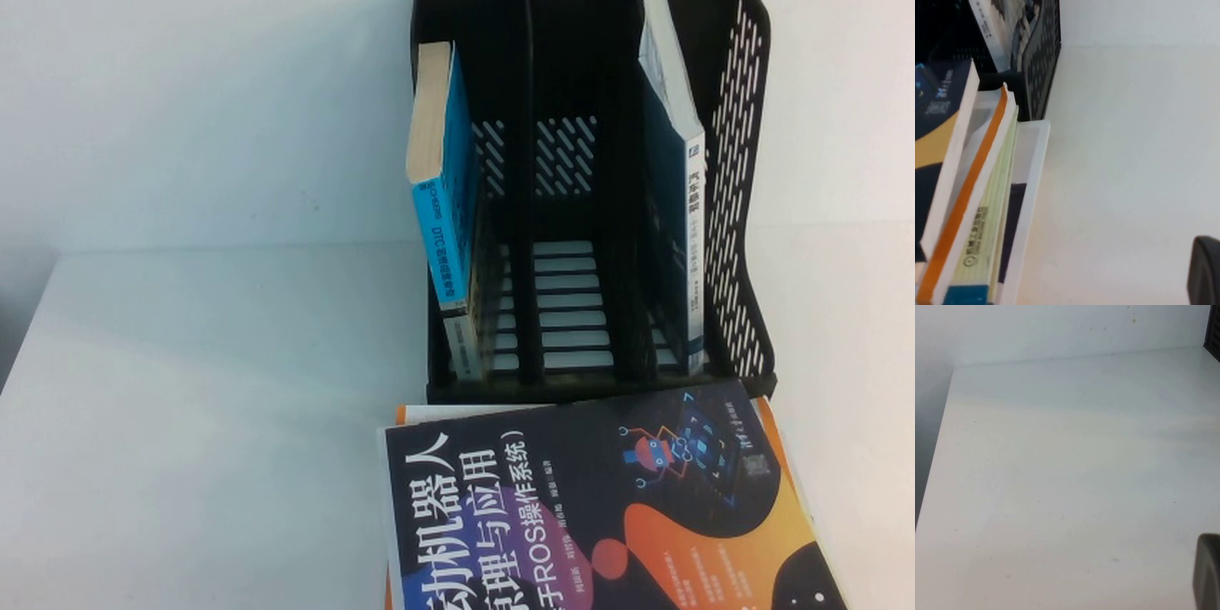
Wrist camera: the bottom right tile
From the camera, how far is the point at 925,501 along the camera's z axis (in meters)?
0.359

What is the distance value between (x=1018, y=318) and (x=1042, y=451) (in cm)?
23.1

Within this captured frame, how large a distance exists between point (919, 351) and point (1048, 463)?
287 millimetres

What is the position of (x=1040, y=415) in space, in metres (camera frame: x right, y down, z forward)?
(-0.033, -0.051, 0.467)

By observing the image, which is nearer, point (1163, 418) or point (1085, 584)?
point (1085, 584)

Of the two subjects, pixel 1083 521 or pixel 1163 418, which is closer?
pixel 1083 521

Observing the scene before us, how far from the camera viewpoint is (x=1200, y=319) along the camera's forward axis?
58.2 centimetres

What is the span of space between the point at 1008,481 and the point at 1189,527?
0.173 metres

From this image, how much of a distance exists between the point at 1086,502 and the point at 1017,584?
0.327 feet

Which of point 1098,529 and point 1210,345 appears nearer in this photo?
point 1098,529

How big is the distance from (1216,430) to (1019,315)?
0.307 meters

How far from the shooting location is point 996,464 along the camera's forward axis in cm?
39.6

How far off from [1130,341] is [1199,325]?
109 millimetres

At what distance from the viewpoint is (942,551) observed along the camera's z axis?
312 millimetres

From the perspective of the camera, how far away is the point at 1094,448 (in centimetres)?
41.3

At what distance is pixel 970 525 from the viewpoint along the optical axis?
334 millimetres

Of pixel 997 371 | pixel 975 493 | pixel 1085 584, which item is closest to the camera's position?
pixel 1085 584

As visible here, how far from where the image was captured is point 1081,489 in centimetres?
36.3

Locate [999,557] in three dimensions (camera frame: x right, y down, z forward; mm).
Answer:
(-54, 80, 306)

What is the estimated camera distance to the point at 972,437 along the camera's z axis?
435mm

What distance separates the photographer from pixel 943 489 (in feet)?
1.214

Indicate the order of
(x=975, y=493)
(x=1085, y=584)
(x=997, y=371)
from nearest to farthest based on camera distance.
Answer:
(x=1085, y=584), (x=975, y=493), (x=997, y=371)

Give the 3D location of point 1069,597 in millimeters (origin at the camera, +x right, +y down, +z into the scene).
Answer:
(2, 101, 277)
